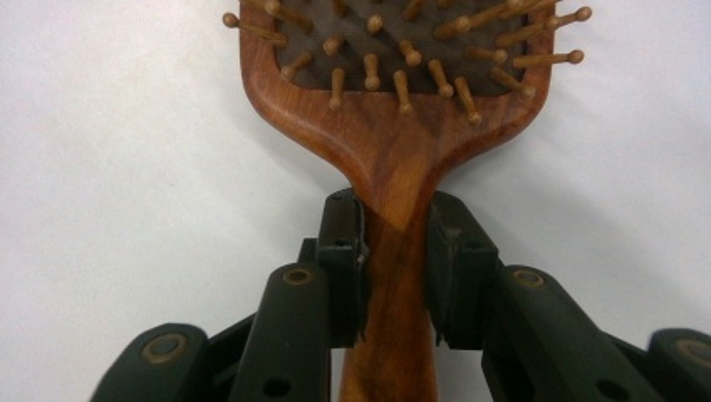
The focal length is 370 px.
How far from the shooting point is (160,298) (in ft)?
0.358

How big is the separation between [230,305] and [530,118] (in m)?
0.096

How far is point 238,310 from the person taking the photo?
0.109m

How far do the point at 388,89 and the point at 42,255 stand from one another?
4.45 inches

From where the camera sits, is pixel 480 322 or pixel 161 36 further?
pixel 161 36

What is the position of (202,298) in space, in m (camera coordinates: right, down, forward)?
(-0.046, 0.030, 0.109)

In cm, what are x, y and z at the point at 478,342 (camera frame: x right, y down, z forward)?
(2.5, 2.9, 7.4)

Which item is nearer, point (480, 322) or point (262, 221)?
point (480, 322)

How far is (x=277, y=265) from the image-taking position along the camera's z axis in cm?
10.9

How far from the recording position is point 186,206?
0.109m

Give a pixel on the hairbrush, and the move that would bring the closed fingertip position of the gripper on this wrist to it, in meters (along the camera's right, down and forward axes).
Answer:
(394,118), offset (0.000, -0.025, -0.029)

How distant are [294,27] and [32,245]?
0.103 meters

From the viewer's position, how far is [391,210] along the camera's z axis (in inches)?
3.24

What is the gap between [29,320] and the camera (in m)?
0.109

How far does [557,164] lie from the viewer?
11.0 cm

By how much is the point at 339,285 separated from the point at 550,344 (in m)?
0.037

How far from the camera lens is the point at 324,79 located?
8.3 centimetres
